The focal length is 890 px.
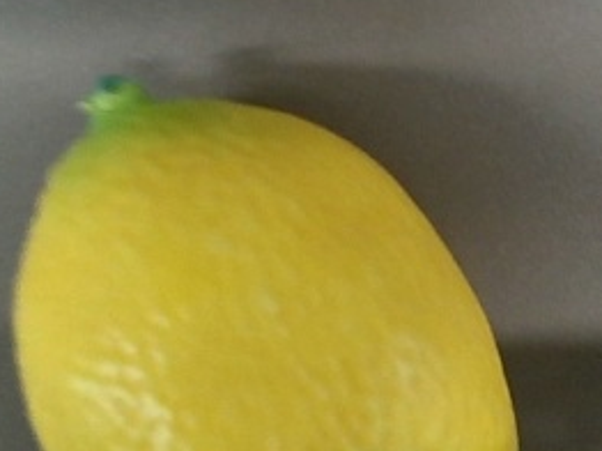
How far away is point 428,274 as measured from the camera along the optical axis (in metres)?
0.119

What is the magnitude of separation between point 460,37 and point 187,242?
0.055m

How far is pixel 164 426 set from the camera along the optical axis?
11.3cm

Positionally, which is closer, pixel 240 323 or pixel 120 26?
pixel 240 323

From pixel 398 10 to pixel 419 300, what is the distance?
0.157ft

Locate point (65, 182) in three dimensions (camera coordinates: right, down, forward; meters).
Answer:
(-0.031, -0.006, 0.125)

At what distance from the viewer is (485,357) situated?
0.123 m

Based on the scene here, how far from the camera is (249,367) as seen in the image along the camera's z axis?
0.111m

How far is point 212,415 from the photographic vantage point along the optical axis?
0.366ft

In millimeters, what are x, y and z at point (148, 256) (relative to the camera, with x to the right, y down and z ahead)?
(-19, 4, 115)

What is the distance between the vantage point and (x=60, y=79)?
14.9 centimetres

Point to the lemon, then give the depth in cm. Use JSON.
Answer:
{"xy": [265, 376], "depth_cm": 11.1}

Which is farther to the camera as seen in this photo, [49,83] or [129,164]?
[49,83]

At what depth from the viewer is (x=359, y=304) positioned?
0.112 meters

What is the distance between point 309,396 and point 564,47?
67 mm

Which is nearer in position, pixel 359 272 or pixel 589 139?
pixel 359 272

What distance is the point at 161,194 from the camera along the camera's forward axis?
118 millimetres
